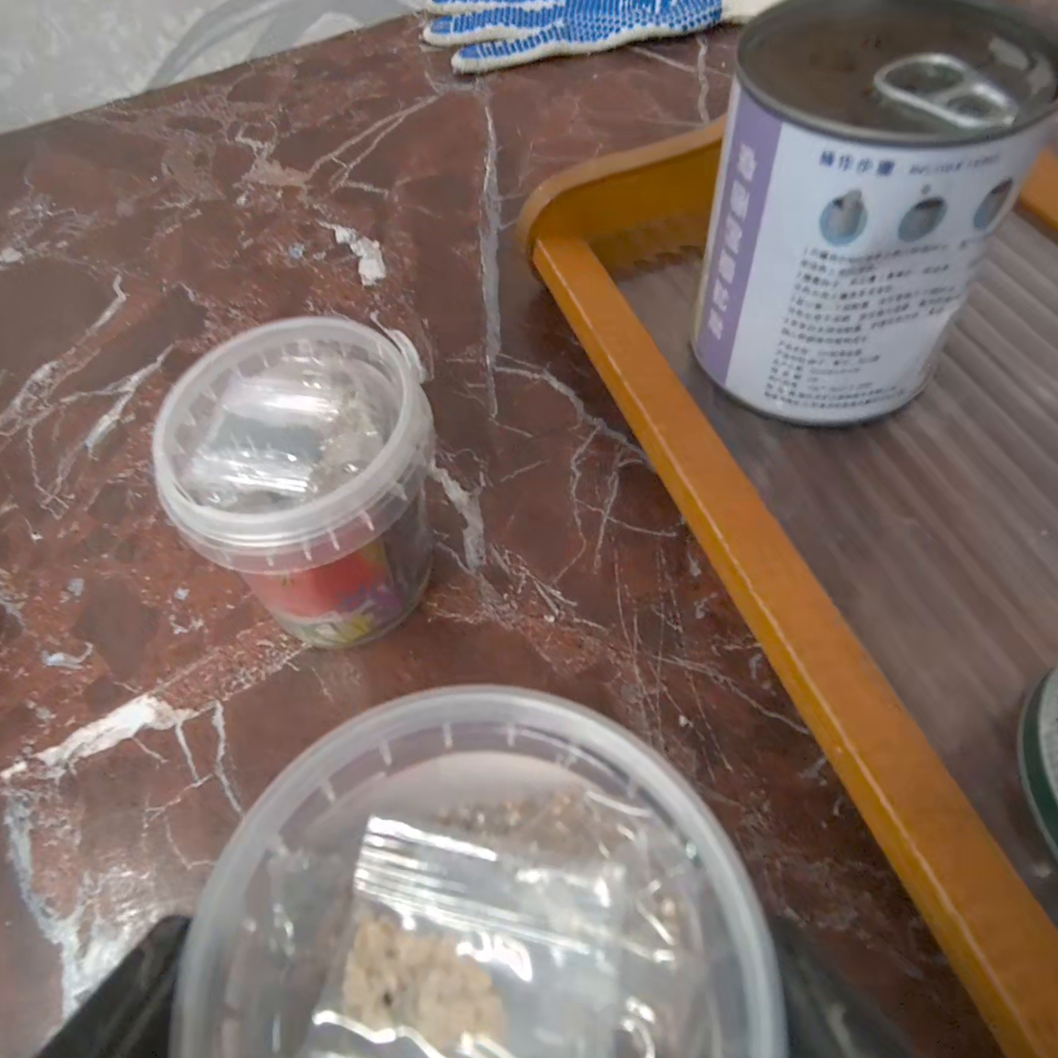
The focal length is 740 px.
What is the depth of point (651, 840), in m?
0.092
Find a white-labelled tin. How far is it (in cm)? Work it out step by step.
Location: (900, 85)
Opposite edges: (724, 137), (983, 246)
Size in the image = √((983 − 724)² + (246 − 137)²) = 281 px
Physical size ≈ 6.7 cm
Distance from the camera = focal length × physical size ÷ size in the image = 740 × 6.7 ÷ 281 = 17.6 cm
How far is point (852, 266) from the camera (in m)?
0.183
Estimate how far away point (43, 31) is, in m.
0.474
